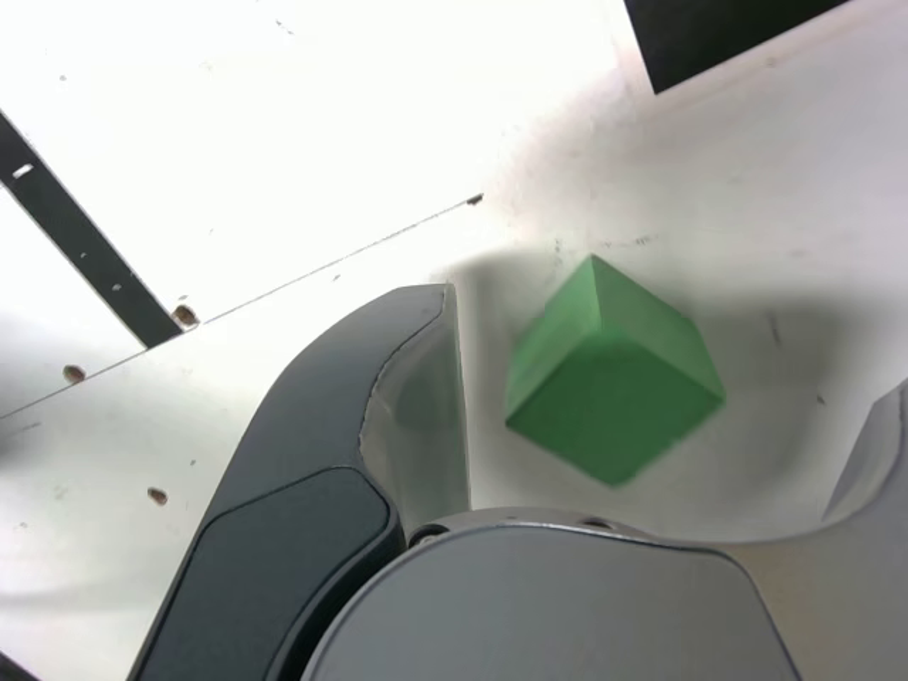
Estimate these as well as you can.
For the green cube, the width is 55 mm.
